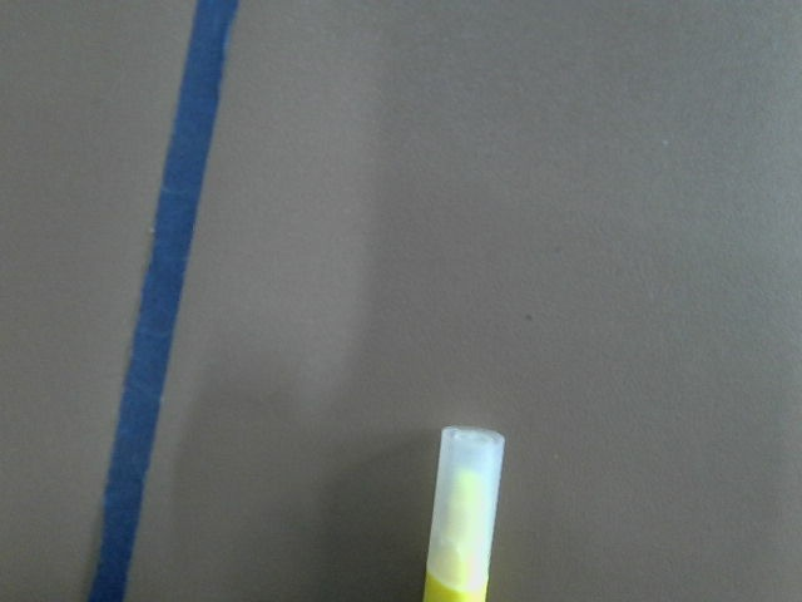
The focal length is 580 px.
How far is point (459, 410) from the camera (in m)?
0.15
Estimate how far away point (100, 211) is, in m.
0.15
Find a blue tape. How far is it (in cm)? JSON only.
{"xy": [193, 126], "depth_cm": 14.6}
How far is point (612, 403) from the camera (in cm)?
15.2
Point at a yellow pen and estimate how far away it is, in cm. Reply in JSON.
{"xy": [471, 452], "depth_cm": 14.3}
